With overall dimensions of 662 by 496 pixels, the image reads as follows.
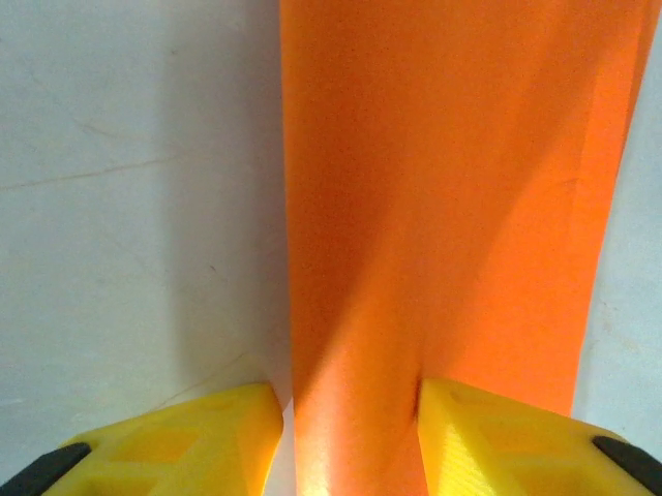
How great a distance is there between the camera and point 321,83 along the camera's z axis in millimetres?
65

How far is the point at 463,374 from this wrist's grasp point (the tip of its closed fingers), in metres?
0.031

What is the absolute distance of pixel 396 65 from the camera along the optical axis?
0.223ft

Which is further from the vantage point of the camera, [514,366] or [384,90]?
[514,366]

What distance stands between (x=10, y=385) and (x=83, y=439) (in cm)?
1.7

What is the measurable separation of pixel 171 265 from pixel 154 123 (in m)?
0.024

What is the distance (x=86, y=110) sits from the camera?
0.059m

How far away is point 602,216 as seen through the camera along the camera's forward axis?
0.100 m

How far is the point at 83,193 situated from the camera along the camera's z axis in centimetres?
6.3

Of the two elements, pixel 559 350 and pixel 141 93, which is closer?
pixel 141 93

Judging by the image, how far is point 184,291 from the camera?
7.4 cm

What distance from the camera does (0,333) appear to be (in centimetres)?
6.6

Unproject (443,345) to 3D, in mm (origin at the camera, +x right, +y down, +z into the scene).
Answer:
(25, 22, 92)

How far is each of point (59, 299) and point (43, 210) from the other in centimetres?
1.5

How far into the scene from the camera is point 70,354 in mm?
71

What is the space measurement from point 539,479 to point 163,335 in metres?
0.066

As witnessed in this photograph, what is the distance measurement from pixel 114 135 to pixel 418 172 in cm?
5.1

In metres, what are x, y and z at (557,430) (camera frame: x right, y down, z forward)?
(0.037, 0.030, 0.066)

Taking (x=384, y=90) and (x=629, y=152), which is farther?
(x=629, y=152)

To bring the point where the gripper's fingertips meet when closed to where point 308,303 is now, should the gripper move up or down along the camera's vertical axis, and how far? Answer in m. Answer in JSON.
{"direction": "up", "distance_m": 0.024}

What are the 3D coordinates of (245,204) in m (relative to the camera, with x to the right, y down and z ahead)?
(-0.015, -0.008, 0.073)

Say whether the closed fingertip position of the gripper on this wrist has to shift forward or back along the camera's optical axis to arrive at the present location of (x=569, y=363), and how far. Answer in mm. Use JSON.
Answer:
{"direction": "forward", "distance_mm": 22}

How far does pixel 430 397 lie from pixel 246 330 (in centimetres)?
4.0

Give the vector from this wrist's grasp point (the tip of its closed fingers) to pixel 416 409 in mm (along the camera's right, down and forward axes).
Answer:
(18, 3, 1)

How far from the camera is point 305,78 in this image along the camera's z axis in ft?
0.213
